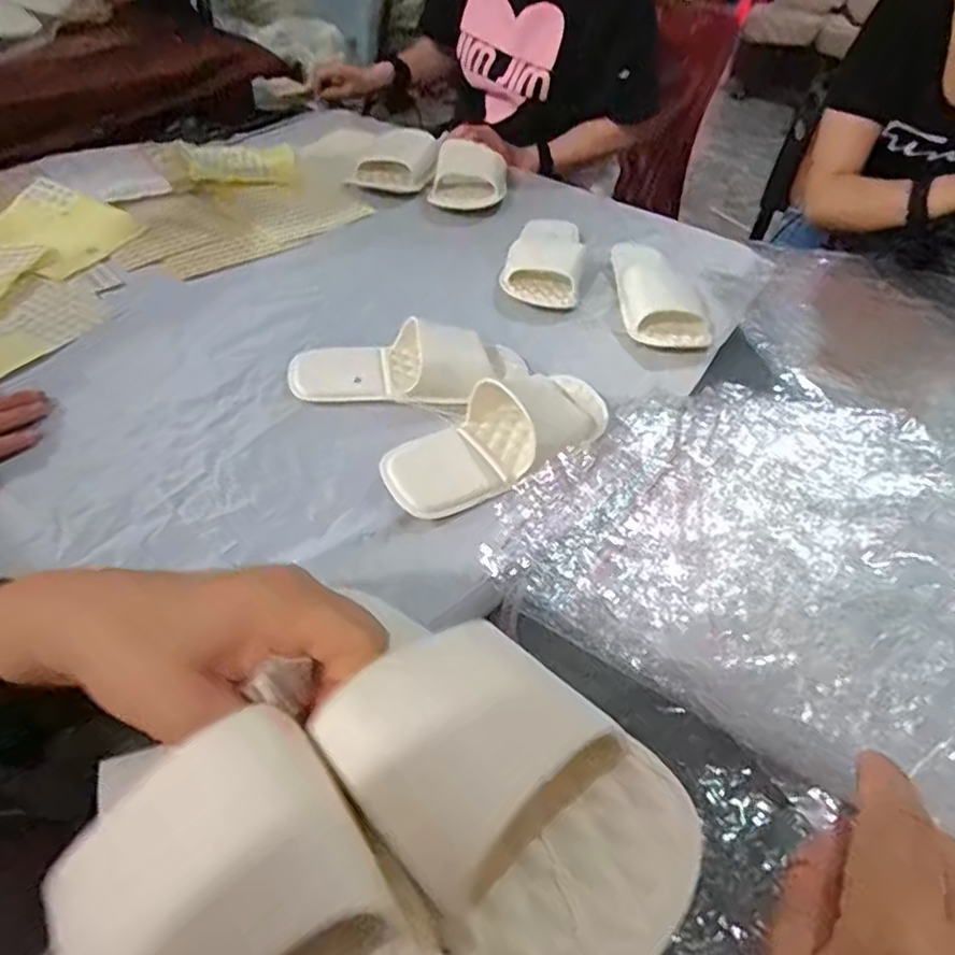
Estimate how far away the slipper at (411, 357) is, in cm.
62.2
